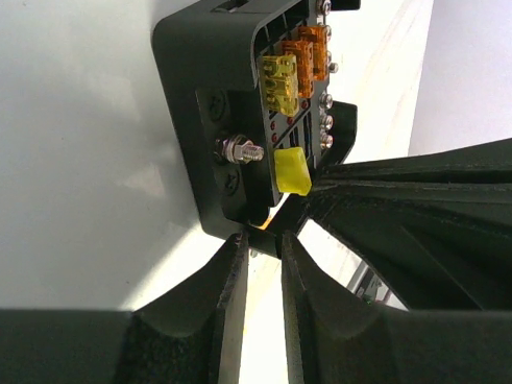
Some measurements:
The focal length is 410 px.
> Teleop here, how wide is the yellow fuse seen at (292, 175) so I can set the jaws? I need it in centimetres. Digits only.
1.1
